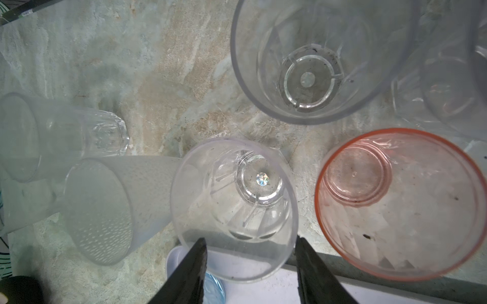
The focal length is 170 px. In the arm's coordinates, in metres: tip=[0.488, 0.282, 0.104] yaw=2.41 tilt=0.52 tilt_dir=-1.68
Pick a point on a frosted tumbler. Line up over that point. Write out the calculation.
Frosted tumbler: at (115, 211)
Going straight down, the gripper lands at: (275, 196)
Error right in the image ≈ -0.096 m
Error up in the image ≈ 0.008 m (measured parallel to the ground, though from here the point appears below the landing spot)
Image right, in the arm's axes = (cos(yaw), sin(yaw)) = (cos(2.41), sin(2.41)) = (-0.744, 0.668)
Image up, in the arm's axes = (-sin(yaw), cos(yaw)) = (-0.668, -0.744)
Move = error right * image right + error up * image up = -0.096 * (-0.744, 0.668) + 0.008 * (-0.668, -0.744) = (0.066, -0.070) m
Goal = tip + move = (0.488, 0.282) + (0.066, -0.070) = (0.554, 0.212) m
Distance to move = sqrt(0.066^2 + (-0.070)^2) = 0.096 m
Lined up before the move (within 0.02 m)? 0.096 >= 0.02, so no
